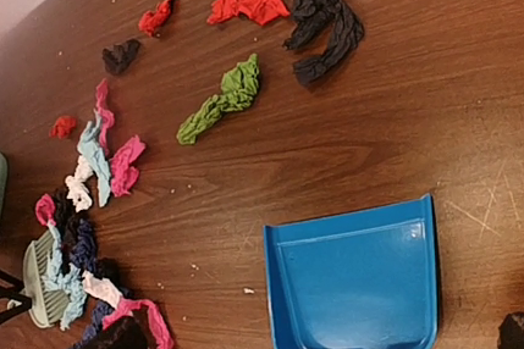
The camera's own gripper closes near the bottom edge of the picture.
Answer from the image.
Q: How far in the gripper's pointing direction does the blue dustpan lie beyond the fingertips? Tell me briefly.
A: Approximately 15 cm.
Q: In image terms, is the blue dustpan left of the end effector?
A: No.
